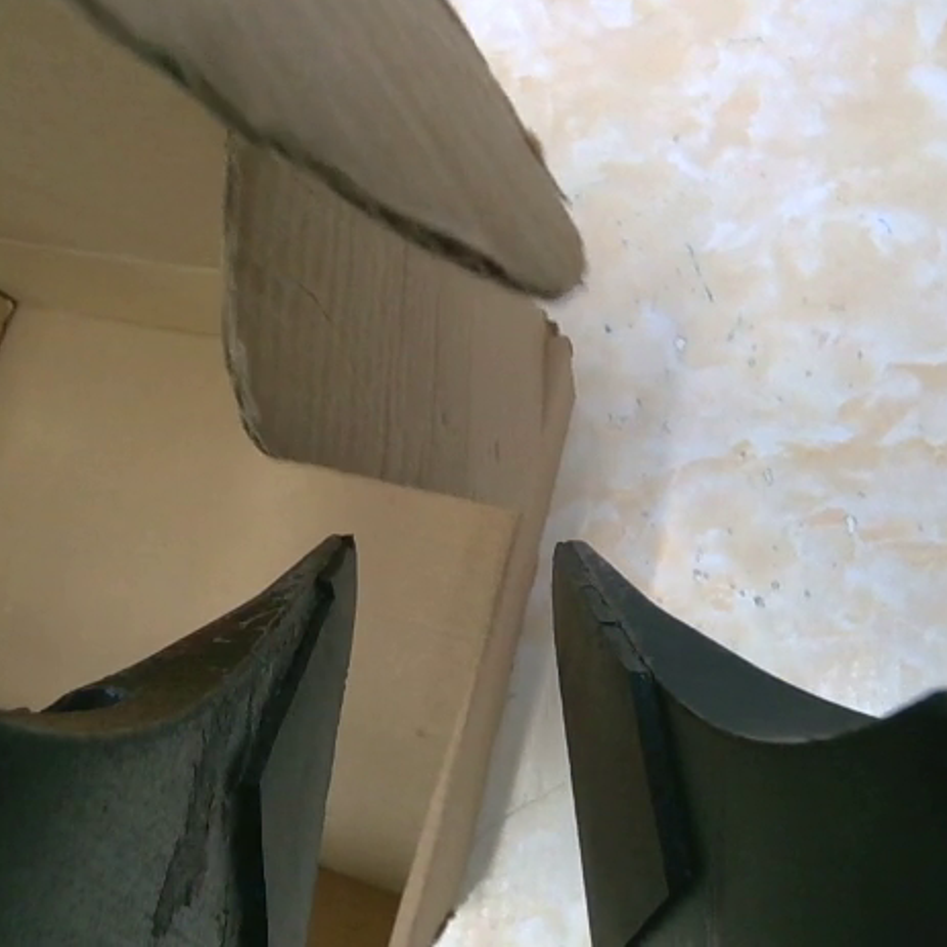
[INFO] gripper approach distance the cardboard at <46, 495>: 12.0 cm
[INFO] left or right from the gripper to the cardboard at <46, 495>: left
